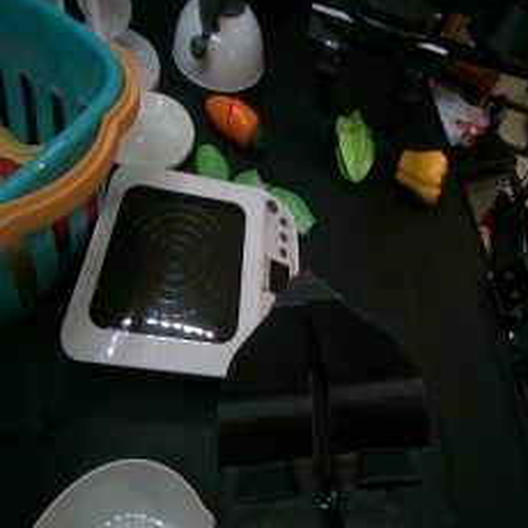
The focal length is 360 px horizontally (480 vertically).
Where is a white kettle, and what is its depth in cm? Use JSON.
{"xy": [226, 21], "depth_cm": 42.7}
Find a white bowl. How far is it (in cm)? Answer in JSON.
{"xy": [115, 494], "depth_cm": 21.5}
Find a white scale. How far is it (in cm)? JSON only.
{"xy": [173, 265], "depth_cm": 29.1}
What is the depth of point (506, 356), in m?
0.36
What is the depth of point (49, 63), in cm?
28.6
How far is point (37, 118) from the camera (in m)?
0.31
